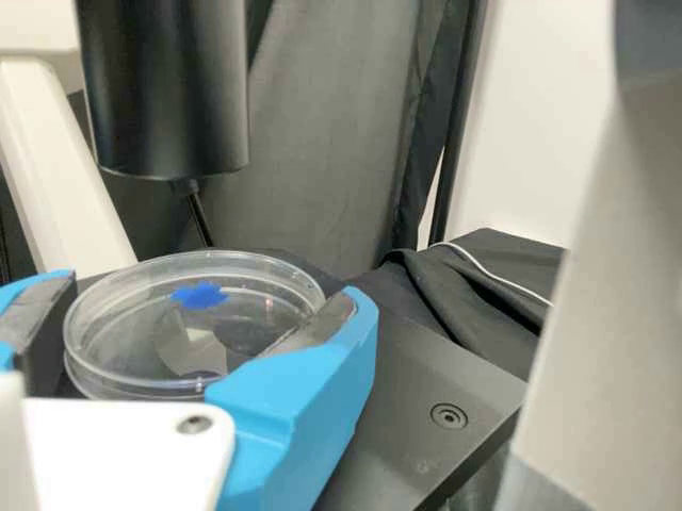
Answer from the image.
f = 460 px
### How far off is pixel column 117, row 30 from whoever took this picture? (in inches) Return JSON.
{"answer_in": 4.6}

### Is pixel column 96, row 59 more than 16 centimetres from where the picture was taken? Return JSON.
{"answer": false}

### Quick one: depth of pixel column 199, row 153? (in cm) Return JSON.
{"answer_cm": 13.0}

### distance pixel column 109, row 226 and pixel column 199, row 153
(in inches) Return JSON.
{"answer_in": 6.0}

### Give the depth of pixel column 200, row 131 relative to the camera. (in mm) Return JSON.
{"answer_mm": 129}

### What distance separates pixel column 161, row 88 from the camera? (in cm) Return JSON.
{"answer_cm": 12.2}

